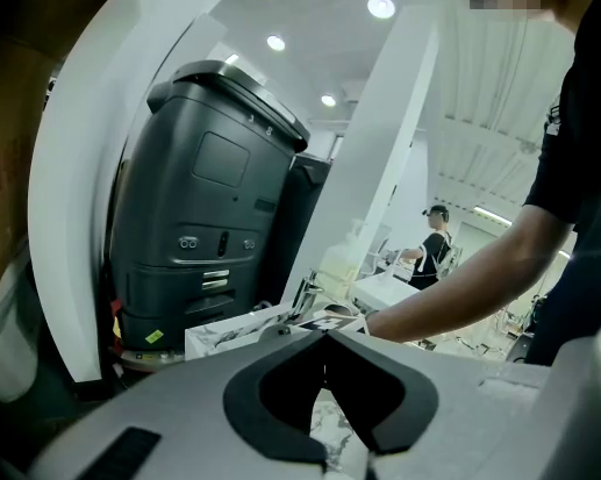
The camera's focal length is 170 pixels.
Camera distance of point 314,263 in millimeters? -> 757 millimetres
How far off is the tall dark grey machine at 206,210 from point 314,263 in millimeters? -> 467 millimetres
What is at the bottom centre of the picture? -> It's a black gripper with two curved jaws.
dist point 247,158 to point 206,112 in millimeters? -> 182 millimetres
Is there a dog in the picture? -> No, there isn't.
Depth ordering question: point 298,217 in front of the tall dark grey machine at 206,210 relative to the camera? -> no
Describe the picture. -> A wide-angle view over a black gripper shows a person's arm reaching in from the right, a big dark grey plastic unit on the left, and another person in a cap further back in a bright white room.
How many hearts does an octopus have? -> Three hearts.
